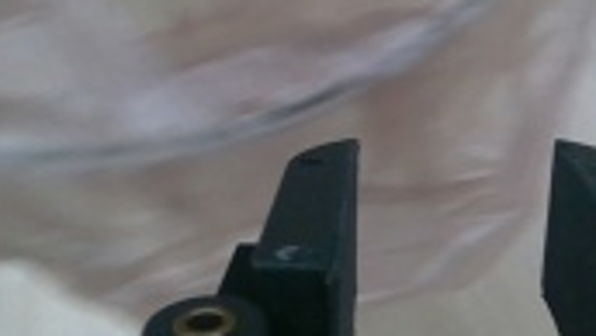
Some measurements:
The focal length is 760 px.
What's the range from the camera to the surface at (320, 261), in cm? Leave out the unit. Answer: 7.6
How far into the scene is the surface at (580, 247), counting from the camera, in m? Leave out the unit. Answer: 0.088
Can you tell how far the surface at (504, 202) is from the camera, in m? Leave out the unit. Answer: 0.260
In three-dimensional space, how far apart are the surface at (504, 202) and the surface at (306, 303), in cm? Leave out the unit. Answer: 19.8
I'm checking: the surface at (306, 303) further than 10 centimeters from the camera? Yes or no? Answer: no
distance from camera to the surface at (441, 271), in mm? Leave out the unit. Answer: 254
